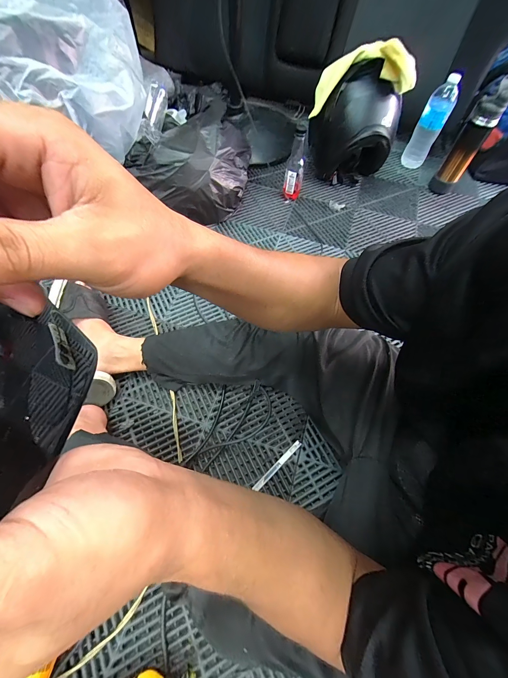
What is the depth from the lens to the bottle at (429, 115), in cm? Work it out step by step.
Opposite edges: (459, 72), (405, 168)
Actual size parallel to the image plane: about 36.2 cm
Size in pixels = sqrt((459 - 405)^2 + (168 - 72)^2) = 110 px
Focal length: about 280 px
Depth = focal length * actual size / size in pixels = 280 * 36.2 / 110 = 92.1 cm
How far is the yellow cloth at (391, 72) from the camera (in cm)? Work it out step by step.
Opposite edges: (314, 91), (416, 65)
Actual size parallel to the image plane: about 28.2 cm
Size in pixels = sqrt((416 - 314)^2 + (91 - 65)^2) = 105 px
Depth = focal length * actual size / size in pixels = 280 * 28.2 / 105 = 75.2 cm
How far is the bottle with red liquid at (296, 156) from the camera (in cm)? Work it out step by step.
Opposite edges: (301, 121), (290, 201)
Actual size parallel to the image plane: about 23.6 cm
Size in pixels = sqrt((301 - 290)^2 + (201 - 121)^2) = 81 px
Depth = focal length * actual size / size in pixels = 280 * 23.6 / 81 = 81.6 cm
